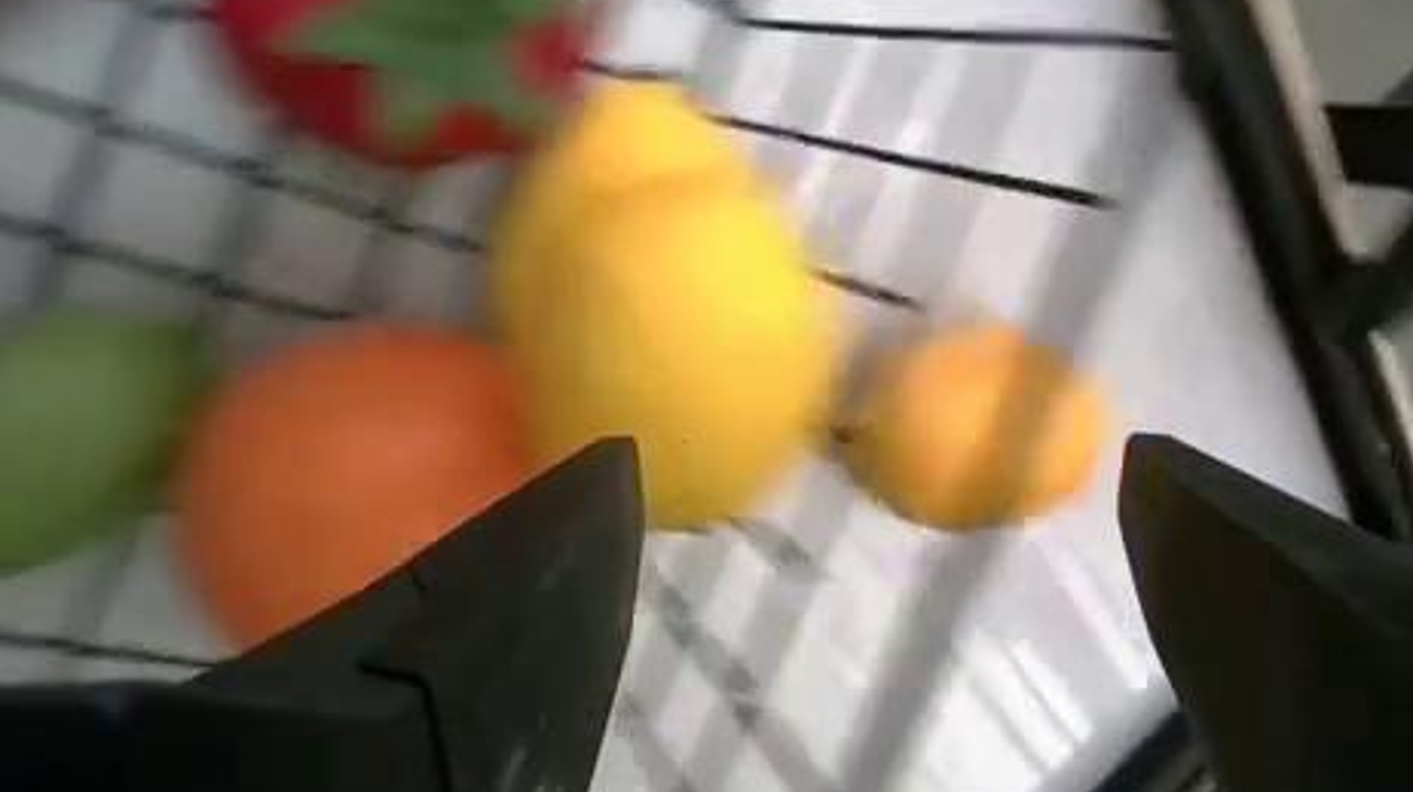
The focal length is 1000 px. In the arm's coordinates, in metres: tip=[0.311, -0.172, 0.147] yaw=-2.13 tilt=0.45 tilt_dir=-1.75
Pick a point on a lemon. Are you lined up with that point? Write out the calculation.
Lemon: at (668, 316)
Where the gripper would land: (685, 347)
Error right in the image ≈ -0.003 m
Error up in the image ≈ 0.005 m
Image right, in the arm's axes = (cos(yaw), sin(yaw)) = (cos(-2.13), sin(-2.13)) = (-0.531, -0.848)
Image up, in the arm's axes = (-sin(yaw), cos(yaw)) = (0.848, -0.531)
Move = error right × image right + error up × image up = -0.003 × (-0.531, -0.848) + 0.005 × (0.848, -0.531) = (0.006, 0.000) m
New position = tip + move = (0.311, -0.172) + (0.006, 0.000) = (0.317, -0.172) m
Distance to move = √(0.006² + 0.000²) = 0.006 m
Lined up (within 0.02 m)? 0.006 < 0.02, so yes
